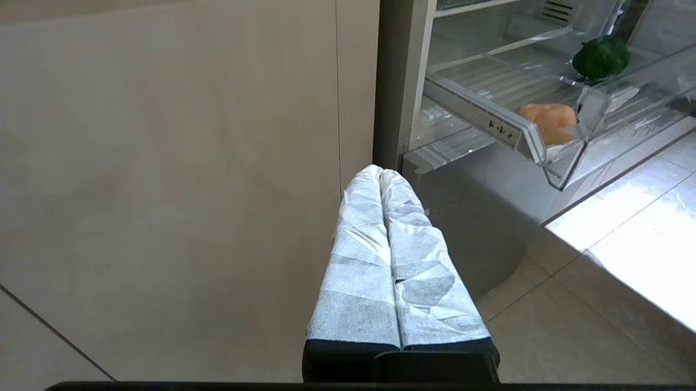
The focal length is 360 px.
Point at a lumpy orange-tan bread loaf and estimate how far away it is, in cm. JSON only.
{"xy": [552, 115], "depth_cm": 50.5}
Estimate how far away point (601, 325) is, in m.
1.206
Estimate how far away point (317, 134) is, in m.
0.534
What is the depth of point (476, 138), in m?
0.666
